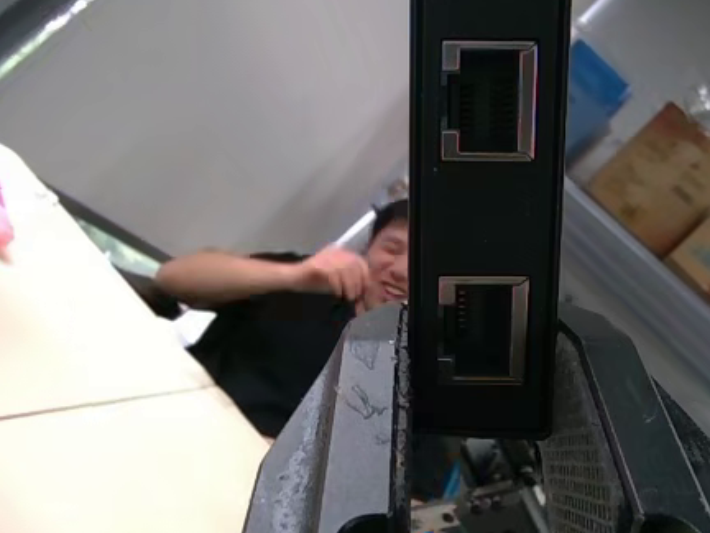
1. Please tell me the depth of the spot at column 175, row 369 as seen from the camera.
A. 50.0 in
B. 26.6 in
B.
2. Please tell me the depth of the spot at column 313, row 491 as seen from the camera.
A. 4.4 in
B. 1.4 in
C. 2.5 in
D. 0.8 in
C.
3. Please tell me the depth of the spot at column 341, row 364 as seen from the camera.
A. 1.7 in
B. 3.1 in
B.
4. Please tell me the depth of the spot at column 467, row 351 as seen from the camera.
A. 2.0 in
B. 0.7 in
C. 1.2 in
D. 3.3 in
D.
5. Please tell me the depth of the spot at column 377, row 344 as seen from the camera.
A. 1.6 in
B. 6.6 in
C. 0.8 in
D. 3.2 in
D.
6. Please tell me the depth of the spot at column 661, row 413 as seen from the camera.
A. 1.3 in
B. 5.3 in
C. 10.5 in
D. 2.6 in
D.
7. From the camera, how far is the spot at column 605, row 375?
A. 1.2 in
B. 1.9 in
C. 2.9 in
C.
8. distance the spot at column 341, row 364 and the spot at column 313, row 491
0.7 in
